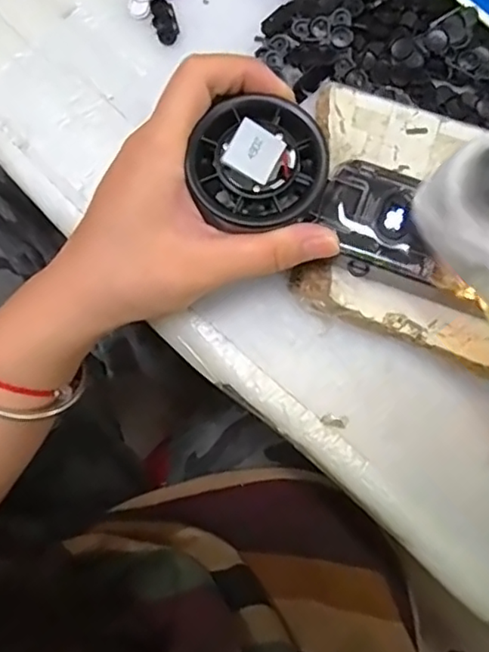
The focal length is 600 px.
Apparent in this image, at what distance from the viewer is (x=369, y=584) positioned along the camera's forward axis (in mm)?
393

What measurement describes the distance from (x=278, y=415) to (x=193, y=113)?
0.139 meters

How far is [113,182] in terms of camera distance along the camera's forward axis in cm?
24.5

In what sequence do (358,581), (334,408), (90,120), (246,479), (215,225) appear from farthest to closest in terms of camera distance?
(246,479) > (358,581) > (90,120) > (334,408) > (215,225)

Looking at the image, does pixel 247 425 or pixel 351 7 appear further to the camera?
pixel 247 425

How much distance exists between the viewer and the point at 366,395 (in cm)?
28.1

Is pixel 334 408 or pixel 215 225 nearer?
pixel 215 225

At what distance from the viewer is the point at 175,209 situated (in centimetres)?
23.7

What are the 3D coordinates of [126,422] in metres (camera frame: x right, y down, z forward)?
(-0.205, 0.164, 1.101)

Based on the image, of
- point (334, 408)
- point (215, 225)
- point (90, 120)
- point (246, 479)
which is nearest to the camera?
point (215, 225)

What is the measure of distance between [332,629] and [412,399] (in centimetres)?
18.4

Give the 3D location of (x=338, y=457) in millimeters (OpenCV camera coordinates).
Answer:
(43, 58, 276)

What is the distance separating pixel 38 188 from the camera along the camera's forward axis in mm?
306

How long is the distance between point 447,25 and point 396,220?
0.135 metres

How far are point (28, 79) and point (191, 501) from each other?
0.290 metres

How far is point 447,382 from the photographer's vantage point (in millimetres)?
282

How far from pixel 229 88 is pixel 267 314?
0.347ft

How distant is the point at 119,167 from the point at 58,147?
0.081 meters

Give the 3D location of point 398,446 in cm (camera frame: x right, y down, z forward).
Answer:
(7.1, 5.4, 27.7)

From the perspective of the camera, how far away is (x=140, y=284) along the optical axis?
0.799 ft

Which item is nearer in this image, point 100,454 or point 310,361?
point 310,361

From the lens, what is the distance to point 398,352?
0.930 feet

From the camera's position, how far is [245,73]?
233mm
